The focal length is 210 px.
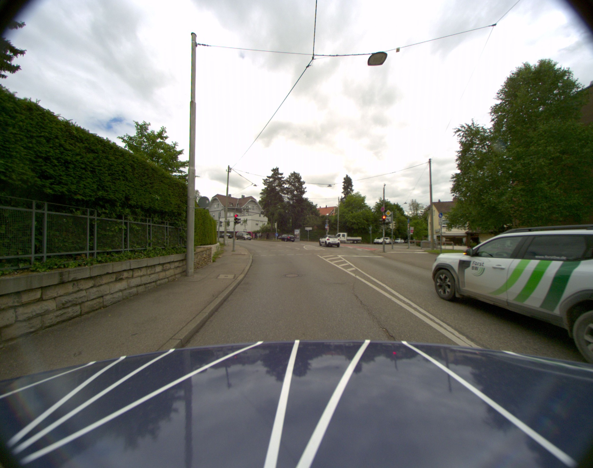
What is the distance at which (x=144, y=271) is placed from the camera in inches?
199

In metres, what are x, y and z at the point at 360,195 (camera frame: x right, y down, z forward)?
(14.68, -9.63, 48.92)

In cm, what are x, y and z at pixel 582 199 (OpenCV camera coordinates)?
(1342, -175, 980)

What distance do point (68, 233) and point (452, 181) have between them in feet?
58.7

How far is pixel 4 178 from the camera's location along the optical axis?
2559 mm

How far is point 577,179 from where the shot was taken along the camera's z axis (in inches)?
432

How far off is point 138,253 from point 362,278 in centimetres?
688

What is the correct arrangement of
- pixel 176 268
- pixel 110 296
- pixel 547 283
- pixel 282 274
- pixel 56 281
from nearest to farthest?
pixel 547 283, pixel 56 281, pixel 110 296, pixel 176 268, pixel 282 274

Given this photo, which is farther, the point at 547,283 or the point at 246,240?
the point at 246,240

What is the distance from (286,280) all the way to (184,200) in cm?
462

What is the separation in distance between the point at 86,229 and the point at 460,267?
750cm

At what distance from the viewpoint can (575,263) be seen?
254 centimetres

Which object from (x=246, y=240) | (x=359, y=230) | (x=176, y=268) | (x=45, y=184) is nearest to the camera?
(x=45, y=184)

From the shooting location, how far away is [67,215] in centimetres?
361

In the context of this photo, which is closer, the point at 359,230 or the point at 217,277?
the point at 217,277

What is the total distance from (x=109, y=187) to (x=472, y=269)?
288 inches

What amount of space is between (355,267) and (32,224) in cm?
1015

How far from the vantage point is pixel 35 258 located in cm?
306

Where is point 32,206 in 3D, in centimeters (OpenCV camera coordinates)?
(-399, -46, 313)

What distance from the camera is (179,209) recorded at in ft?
22.8

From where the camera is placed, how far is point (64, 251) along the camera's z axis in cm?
350

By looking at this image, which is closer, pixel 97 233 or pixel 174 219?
pixel 97 233

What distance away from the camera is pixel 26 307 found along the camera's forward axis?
2793mm
